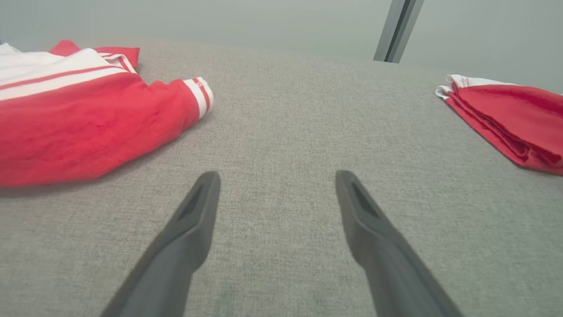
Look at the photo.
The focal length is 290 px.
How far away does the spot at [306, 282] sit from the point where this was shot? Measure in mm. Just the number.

150

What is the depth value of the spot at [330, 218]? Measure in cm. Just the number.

17.9

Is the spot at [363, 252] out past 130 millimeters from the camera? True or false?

false

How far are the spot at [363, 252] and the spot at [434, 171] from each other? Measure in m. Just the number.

0.171

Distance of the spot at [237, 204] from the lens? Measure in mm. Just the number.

180

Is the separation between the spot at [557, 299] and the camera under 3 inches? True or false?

false

